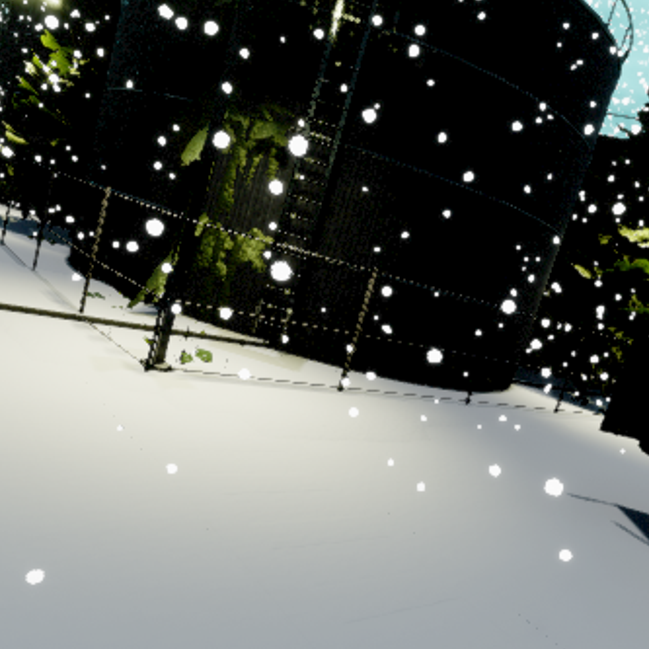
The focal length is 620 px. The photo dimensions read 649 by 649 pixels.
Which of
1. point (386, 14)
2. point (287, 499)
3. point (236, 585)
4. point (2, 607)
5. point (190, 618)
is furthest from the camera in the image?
point (386, 14)

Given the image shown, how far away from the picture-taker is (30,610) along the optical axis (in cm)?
522

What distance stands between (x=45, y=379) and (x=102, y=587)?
5.98 metres

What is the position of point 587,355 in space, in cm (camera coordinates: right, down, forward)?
(1083, 135, 2475)

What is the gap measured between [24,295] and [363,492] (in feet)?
33.5

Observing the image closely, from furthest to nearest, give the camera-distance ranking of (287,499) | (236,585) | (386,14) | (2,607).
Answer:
1. (386,14)
2. (287,499)
3. (236,585)
4. (2,607)

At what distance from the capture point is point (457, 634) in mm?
6411

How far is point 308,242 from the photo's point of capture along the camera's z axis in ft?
57.6

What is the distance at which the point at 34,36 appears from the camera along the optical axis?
118 feet

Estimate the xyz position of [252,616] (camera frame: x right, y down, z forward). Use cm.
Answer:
(-68, 282, 586)

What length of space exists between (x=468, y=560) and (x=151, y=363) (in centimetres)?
762

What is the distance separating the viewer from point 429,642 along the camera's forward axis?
6148 mm

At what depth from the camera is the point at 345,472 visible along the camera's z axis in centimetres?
1035

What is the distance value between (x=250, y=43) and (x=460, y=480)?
42.5ft

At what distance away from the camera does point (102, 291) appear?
61.9 feet

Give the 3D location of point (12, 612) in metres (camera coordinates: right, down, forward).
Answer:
(-2.53, 2.38, 5.15)

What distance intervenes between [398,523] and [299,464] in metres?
2.04

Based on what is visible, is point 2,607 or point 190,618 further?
point 190,618

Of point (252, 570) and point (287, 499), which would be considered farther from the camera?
point (287, 499)

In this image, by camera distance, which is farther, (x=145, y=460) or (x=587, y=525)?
(x=587, y=525)

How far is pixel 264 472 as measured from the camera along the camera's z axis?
9407 millimetres

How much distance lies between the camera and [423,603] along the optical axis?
688cm

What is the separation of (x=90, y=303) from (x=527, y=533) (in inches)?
484
